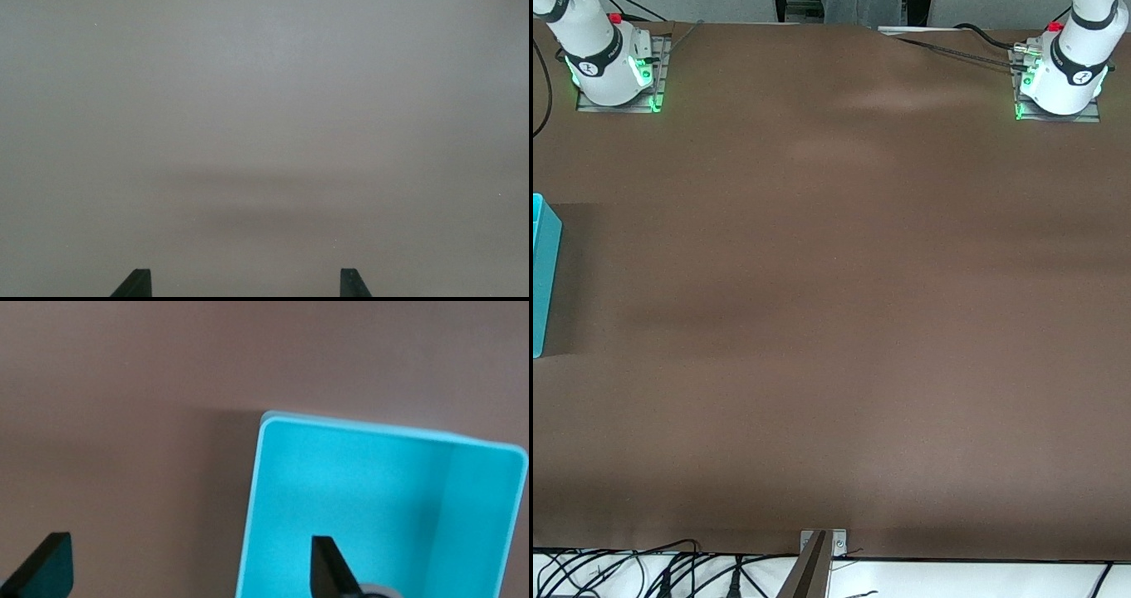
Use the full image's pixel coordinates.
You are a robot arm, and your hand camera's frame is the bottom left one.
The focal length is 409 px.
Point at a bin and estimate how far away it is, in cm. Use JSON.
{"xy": [379, 512], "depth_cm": 46.4}
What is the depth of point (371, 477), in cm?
46.0
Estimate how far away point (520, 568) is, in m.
0.472
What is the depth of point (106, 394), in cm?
45.9
